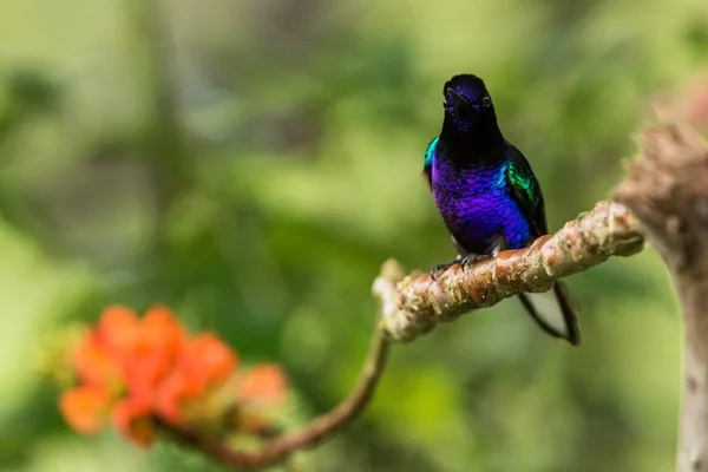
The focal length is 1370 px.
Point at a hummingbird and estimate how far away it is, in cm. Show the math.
Position in the image: (489, 195)
Edge pixels: (444, 86), (571, 343)
Apparent size = √((571 − 444)² + (343 − 86)²) = 287 px
Physical size ≈ 8.8 cm
Depth = focal length × physical size ÷ apparent size = 1370 × 8.8 ÷ 287 = 42.0 cm
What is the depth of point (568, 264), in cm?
33.4
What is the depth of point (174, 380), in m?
0.561
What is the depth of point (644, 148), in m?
0.311
